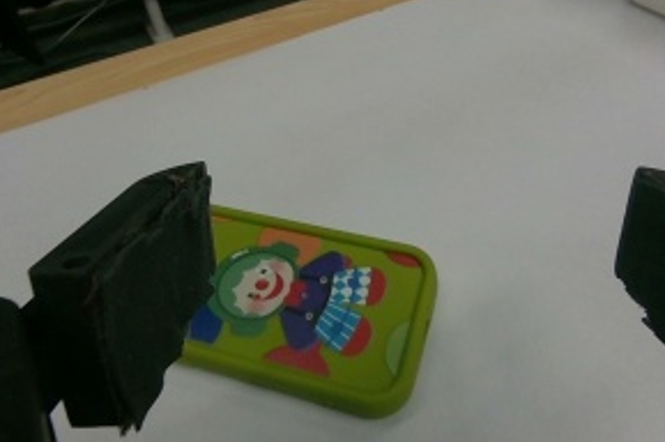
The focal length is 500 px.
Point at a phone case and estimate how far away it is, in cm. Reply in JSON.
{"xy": [311, 323], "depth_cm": 20.5}
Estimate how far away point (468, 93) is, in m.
0.335
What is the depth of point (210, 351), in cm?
19.7
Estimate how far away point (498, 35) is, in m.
0.388
